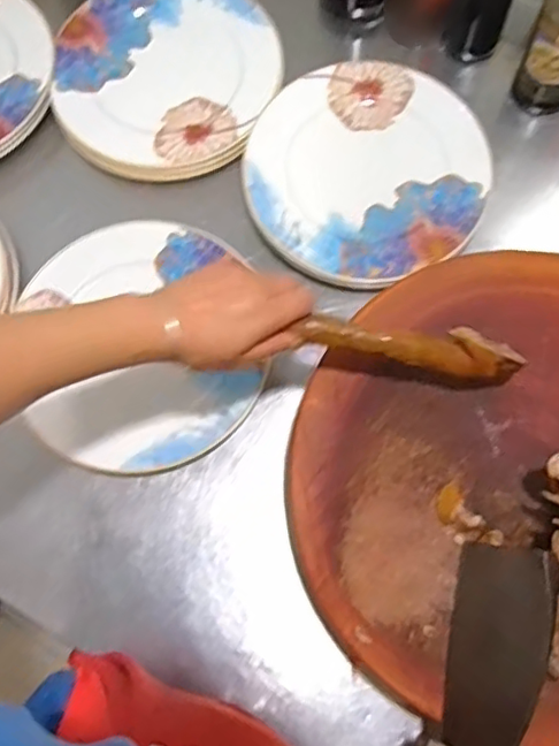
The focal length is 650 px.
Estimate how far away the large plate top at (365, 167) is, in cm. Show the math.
Opposite edges: (240, 171), (493, 171)
Physical size ≈ 26.7 cm
Size in the image = 493 - 240 = 253 px
Distance = focal length × physical size / size in the image = 650 × 26.7 / 253 = 68.6 cm
